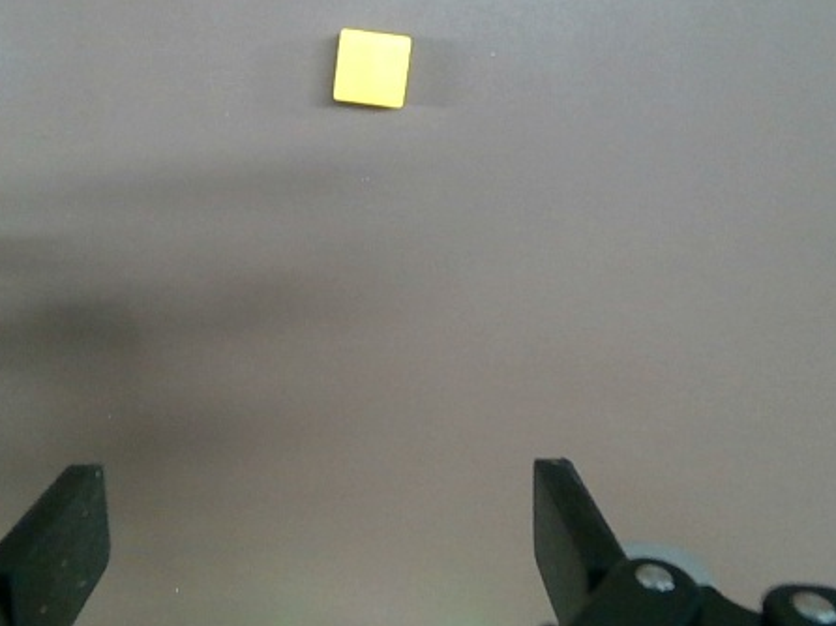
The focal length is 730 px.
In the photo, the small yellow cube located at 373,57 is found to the right of the gripper.
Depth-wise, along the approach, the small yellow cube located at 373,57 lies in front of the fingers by 0.376 meters.
